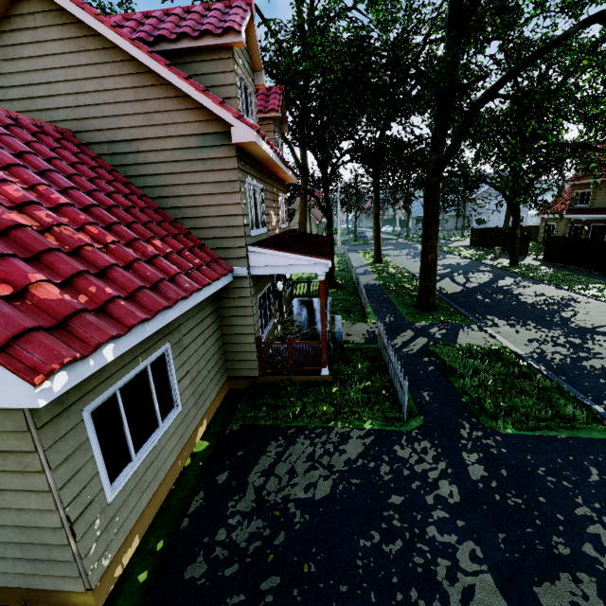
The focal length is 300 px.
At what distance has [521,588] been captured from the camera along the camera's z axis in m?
3.79

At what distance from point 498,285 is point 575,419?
13.9m

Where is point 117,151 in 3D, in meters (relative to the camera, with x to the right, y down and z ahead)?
(-4.25, -3.49, 6.95)

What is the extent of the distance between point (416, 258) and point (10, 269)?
3215 cm

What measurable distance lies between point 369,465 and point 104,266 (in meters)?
5.50

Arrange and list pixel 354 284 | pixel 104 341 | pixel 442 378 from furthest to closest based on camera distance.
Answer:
1. pixel 354 284
2. pixel 442 378
3. pixel 104 341

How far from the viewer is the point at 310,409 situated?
7.25 metres

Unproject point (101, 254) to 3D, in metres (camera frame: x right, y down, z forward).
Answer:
(-2.79, -0.68, 4.20)

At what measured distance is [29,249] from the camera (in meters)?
3.44

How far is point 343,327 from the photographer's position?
1266 cm

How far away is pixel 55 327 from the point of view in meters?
2.98

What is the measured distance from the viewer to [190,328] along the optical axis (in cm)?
625

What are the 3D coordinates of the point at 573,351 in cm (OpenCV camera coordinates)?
(889, 160, 997)

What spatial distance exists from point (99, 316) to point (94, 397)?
3.43 ft

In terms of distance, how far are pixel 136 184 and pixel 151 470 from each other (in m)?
6.11

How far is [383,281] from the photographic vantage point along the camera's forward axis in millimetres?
21000

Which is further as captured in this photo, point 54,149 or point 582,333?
point 582,333

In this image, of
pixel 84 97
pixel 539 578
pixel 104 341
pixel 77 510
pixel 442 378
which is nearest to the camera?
pixel 104 341

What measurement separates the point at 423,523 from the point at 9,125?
9.44m

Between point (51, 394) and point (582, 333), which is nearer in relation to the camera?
point (51, 394)

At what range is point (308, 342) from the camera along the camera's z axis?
7.99 metres

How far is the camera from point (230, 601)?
12.2ft

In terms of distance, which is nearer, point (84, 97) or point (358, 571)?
point (358, 571)
